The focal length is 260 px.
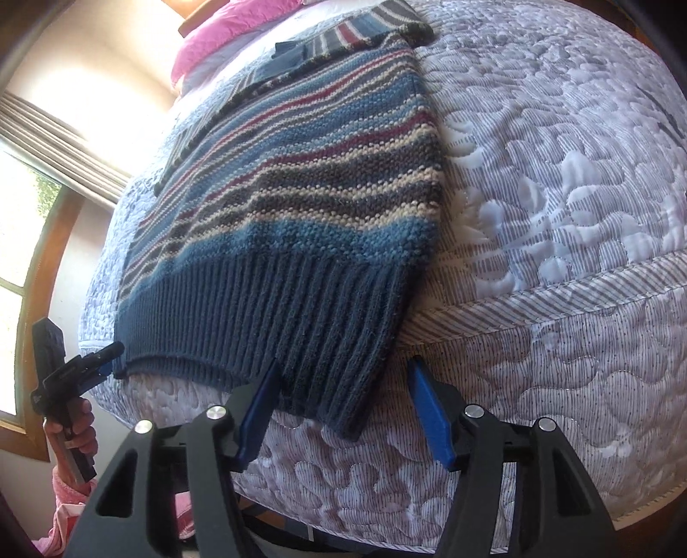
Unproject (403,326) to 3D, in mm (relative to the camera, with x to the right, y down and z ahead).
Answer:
(26, 15, 113)

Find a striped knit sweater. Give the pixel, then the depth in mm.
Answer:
[300,180], 151 mm

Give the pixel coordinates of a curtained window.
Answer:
[25,214]

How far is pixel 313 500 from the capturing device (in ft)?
0.392

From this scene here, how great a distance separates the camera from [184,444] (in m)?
0.060

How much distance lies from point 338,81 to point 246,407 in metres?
0.257

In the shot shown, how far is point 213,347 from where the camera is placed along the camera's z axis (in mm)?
156

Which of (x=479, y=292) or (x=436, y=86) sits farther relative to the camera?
(x=436, y=86)

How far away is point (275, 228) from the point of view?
149 millimetres

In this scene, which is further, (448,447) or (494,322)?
(494,322)

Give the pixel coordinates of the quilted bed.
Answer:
(557, 171)

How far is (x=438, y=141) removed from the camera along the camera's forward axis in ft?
0.354

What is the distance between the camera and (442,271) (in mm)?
110

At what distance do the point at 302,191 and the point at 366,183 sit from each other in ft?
0.133

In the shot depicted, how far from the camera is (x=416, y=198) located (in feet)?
0.358

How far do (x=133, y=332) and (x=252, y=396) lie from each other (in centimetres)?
26.7

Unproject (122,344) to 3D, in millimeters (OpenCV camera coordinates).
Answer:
(-290, 68, 251)

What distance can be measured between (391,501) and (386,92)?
0.798ft

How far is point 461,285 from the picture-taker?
0.347 feet

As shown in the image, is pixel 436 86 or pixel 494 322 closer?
pixel 494 322
